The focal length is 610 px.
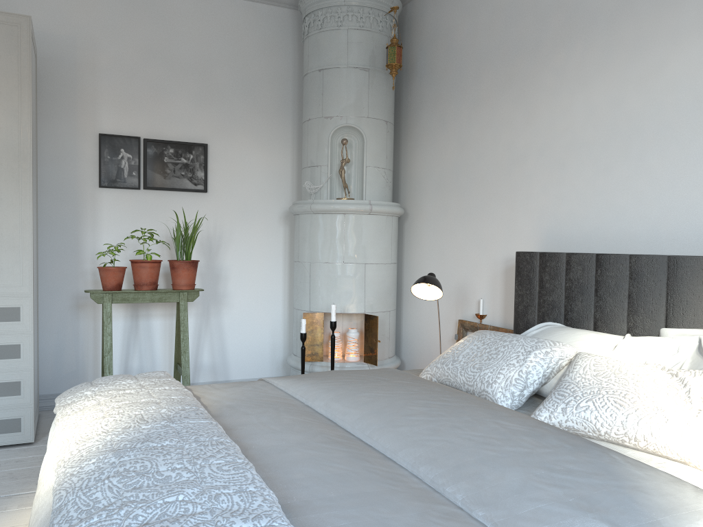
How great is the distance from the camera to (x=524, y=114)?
10.4ft

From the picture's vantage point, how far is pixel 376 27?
3.87 meters

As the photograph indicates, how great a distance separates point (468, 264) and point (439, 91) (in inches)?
45.3

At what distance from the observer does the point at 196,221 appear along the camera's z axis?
12.4 ft

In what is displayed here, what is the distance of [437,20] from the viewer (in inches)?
153

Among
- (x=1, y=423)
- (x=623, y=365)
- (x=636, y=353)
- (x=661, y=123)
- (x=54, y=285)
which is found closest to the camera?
(x=623, y=365)

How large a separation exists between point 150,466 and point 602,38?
8.36 feet

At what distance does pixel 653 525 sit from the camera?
1159 millimetres

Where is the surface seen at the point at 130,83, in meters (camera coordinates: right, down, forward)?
(-1.43, -1.24, 3.94)

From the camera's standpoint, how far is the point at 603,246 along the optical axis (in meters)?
2.70

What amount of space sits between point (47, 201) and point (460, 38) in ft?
8.94

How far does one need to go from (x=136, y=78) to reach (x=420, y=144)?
191 centimetres

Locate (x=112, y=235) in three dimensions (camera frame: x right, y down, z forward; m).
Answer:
(-1.55, -0.26, 3.94)

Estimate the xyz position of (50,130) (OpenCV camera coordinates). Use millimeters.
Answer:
(-1861, -895, 3764)

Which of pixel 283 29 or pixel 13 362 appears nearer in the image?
pixel 13 362

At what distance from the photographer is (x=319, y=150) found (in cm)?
391

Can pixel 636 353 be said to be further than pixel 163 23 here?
No

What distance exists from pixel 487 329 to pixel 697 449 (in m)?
1.91

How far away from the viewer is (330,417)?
70.5 inches

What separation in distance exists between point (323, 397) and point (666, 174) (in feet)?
5.34

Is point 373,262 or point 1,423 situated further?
point 373,262

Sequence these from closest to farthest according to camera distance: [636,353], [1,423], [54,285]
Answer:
[636,353], [1,423], [54,285]

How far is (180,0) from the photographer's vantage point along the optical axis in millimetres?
4046
